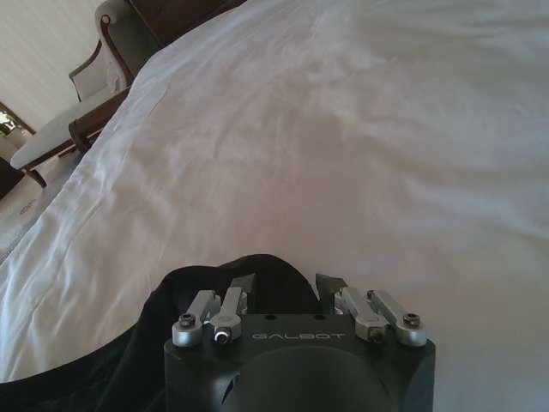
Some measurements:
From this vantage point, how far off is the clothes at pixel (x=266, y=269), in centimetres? 24.0
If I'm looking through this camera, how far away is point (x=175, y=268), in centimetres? 34.0
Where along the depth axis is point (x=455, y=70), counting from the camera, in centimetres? 33.1
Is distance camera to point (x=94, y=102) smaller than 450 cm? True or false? true
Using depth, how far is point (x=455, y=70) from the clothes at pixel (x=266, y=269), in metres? 0.277
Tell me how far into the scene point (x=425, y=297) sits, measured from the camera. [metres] 0.213
